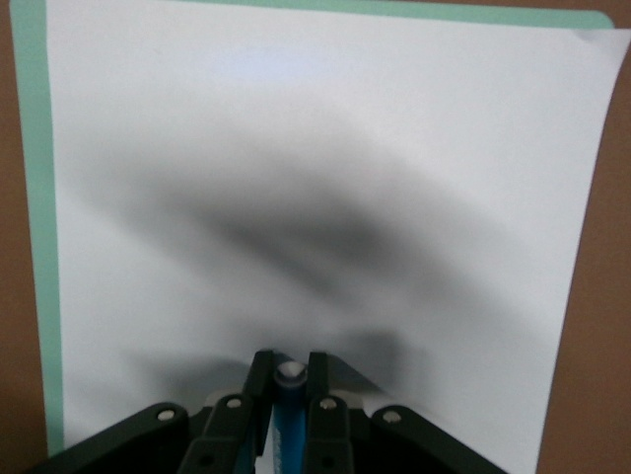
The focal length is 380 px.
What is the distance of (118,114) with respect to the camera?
146 mm

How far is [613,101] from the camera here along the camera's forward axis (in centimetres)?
14.2

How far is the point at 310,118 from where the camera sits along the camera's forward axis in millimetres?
145

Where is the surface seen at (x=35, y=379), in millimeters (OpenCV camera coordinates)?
(-125, 62, 167)

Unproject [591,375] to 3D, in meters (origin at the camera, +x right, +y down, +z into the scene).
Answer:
(0.117, 0.059, 0.162)

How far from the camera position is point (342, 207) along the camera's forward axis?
151mm

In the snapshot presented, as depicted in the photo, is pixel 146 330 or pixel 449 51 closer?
pixel 449 51

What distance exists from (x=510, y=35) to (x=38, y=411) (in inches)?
9.83

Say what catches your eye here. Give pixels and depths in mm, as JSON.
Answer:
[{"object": "blue marker", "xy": [290, 415], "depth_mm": 152}]

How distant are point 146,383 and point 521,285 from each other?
16.4cm

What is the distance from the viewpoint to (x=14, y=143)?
5.88 inches

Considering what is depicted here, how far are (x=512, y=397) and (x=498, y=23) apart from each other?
15.0cm

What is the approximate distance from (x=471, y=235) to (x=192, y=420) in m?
0.120

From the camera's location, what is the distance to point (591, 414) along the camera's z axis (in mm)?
165

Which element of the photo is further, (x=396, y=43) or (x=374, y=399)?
(x=374, y=399)

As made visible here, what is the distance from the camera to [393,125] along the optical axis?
14.5 cm

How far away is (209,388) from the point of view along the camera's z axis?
0.166 m
